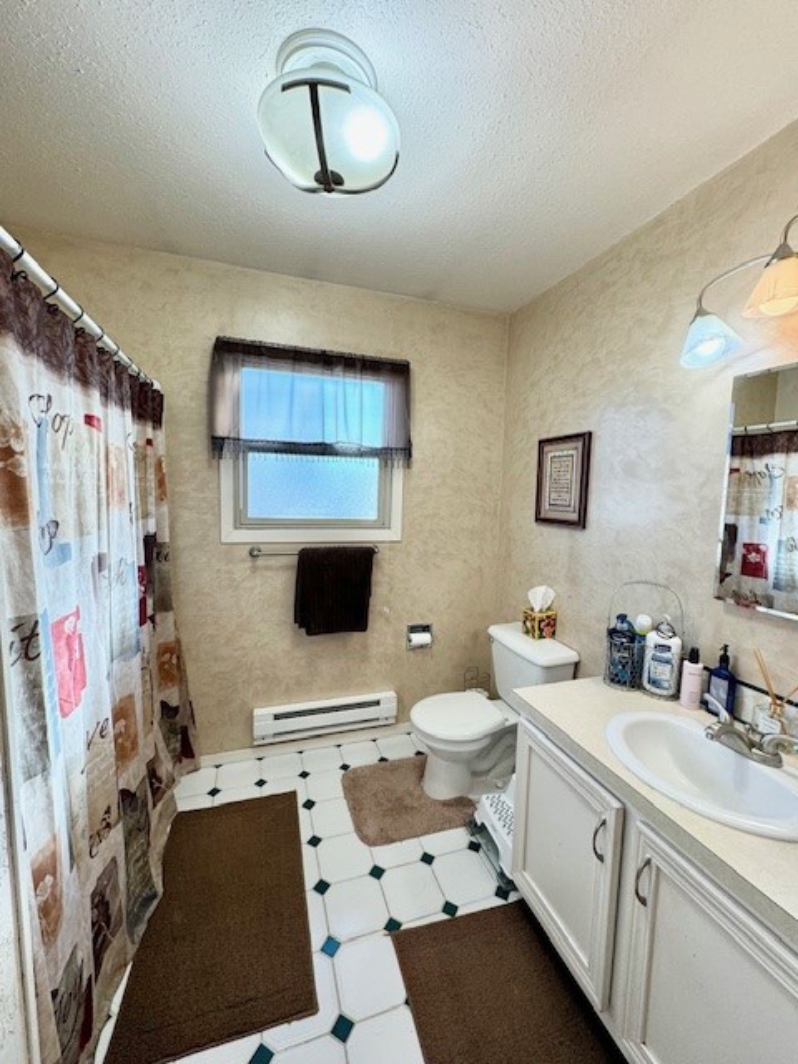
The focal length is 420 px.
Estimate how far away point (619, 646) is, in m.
1.454
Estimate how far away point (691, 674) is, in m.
1.303
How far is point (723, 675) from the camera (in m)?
1.244
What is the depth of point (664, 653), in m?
1.373
